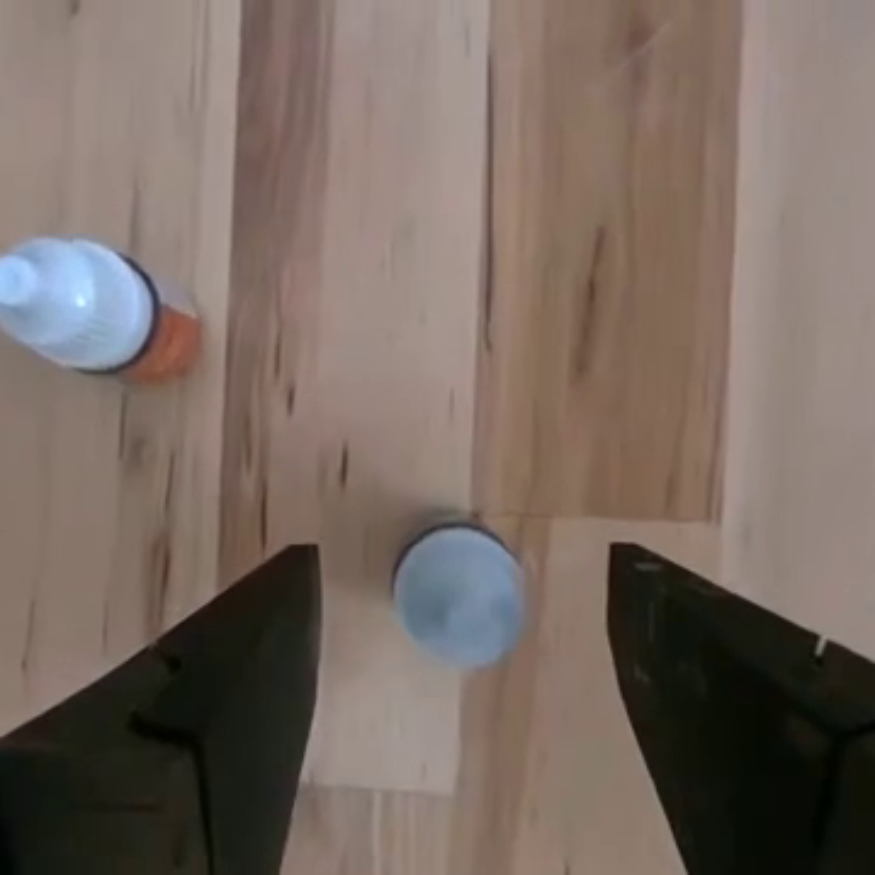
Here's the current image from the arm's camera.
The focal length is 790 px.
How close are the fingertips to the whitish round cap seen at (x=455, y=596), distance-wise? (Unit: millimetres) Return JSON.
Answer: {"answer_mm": 10}
